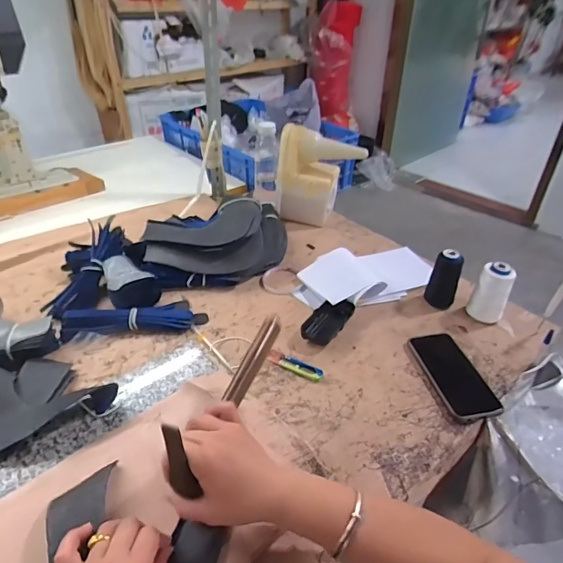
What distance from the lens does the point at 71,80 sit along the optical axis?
215.4cm

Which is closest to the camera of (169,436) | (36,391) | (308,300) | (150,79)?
(169,436)

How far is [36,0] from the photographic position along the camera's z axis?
6.356 ft

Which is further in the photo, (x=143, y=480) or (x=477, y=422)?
(x=477, y=422)

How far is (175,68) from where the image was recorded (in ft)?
7.149

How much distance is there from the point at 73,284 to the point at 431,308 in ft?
2.093

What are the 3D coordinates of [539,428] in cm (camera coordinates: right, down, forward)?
(37.2, 21.2, 59.6)

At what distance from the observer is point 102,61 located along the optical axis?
1946 millimetres

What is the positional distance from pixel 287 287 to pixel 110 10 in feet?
5.904

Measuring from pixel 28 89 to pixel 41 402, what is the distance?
2165 mm

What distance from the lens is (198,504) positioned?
14.73 inches

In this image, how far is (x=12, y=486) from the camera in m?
0.451

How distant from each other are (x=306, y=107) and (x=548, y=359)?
1057mm

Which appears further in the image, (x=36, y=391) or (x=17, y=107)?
(x=17, y=107)

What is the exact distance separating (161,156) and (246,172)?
0.274m

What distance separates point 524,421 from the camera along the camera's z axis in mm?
606

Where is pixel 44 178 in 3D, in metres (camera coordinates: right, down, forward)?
(-0.602, -0.263, 1.055)

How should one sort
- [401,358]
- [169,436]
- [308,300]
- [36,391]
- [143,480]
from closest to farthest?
[169,436] → [143,480] → [36,391] → [401,358] → [308,300]

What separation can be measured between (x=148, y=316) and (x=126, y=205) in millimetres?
402

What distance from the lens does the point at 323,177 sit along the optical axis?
0.897 meters

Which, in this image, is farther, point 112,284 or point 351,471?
point 112,284

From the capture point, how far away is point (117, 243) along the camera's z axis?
77.6 centimetres

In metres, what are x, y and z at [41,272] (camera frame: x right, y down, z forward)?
(-0.450, -0.017, 0.777)
